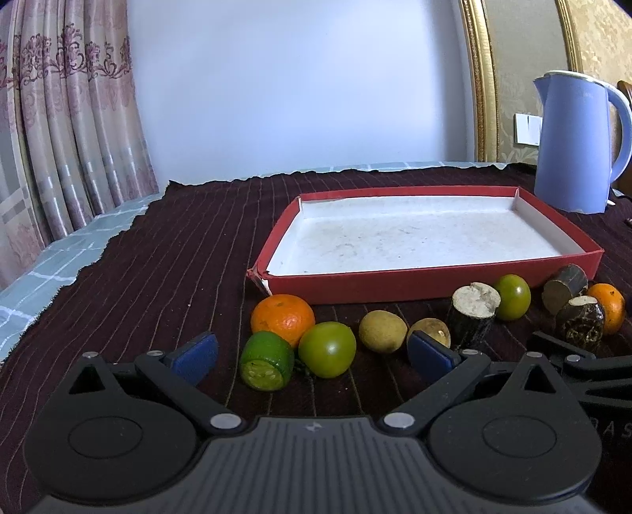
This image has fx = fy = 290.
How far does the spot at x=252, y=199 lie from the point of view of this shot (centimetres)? 52.1
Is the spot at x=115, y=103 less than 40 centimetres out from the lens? No
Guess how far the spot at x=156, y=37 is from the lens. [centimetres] 78.8
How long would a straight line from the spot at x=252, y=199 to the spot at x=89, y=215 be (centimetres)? 64.8
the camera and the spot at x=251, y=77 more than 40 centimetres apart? Yes
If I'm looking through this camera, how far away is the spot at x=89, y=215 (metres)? 0.740
